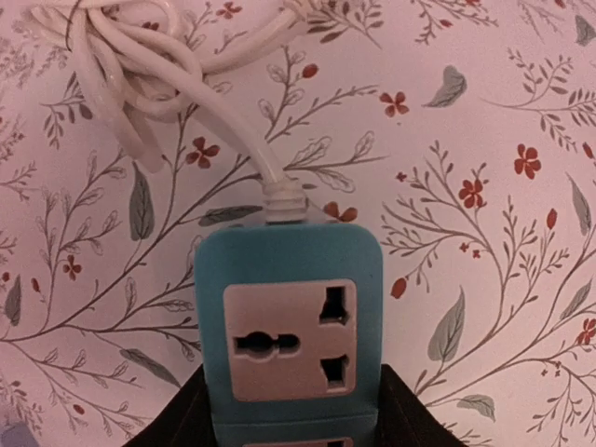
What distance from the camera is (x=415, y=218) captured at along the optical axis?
0.392ft

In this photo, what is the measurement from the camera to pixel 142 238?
127mm

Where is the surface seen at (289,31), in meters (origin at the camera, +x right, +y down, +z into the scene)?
(-0.003, -0.086, 0.129)

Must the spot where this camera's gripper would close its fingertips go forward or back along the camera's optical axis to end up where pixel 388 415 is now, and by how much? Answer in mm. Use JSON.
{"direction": "back", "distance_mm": 19}

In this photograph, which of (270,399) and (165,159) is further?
(165,159)

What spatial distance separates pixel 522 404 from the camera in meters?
0.11

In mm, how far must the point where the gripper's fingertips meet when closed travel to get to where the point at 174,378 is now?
63

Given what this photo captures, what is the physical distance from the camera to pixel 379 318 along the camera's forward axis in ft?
0.27

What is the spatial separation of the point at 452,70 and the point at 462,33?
2.6cm

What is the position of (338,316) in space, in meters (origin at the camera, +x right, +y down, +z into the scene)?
(0.012, 0.027, 0.084)

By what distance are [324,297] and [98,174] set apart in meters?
0.12

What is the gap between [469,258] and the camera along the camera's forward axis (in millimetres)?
117

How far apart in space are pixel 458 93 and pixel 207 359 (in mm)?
142

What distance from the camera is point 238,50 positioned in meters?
0.13

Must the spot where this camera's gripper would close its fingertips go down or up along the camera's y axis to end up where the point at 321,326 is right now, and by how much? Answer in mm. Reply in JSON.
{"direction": "up", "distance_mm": 24}

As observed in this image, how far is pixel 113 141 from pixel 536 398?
24.2cm

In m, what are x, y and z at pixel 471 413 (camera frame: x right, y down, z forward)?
(0.080, 0.089, 0.111)

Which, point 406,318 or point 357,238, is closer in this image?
point 357,238

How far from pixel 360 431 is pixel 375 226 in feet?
0.24

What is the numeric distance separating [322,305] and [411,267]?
53mm

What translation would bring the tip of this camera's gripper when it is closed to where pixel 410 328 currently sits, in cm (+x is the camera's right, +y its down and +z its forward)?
(4.6, -0.9, 2.4)

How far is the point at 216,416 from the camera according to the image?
3.10 inches

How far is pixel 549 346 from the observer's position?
0.11 metres

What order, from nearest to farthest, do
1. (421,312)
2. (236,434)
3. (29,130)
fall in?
(236,434), (421,312), (29,130)

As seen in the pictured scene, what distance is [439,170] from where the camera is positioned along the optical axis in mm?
120

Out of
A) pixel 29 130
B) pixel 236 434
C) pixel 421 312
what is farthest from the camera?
pixel 29 130
